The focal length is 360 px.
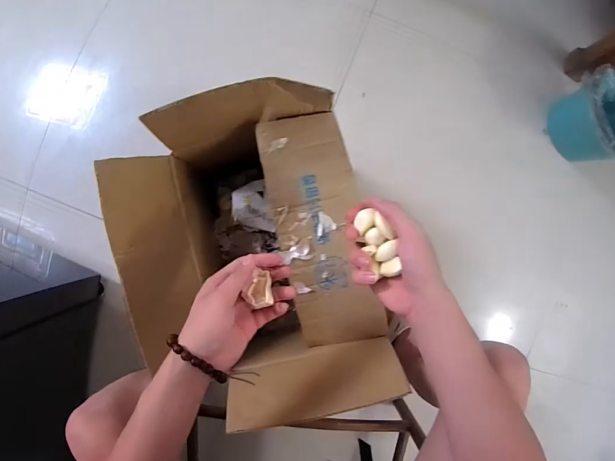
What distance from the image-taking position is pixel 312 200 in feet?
1.80

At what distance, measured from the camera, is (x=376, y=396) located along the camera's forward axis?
17.58 inches

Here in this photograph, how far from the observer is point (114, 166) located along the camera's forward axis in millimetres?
466

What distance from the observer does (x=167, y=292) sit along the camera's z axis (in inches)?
19.87

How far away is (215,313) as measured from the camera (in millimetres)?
340

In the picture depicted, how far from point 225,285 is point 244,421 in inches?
8.99

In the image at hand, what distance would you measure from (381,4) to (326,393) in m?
0.96

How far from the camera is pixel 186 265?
545 millimetres

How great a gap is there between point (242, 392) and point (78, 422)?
24.5 cm

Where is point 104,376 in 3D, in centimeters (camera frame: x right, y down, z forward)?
(-59.9, 41.7, 88.0)

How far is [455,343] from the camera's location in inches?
12.64

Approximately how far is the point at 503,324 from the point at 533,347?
14.7cm

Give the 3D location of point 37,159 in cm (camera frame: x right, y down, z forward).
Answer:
(-81.1, -23.5, 85.7)

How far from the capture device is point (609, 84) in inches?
25.24

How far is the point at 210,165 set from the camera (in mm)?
625

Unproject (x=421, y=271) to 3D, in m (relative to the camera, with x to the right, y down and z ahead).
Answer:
(0.114, 0.040, 0.348)
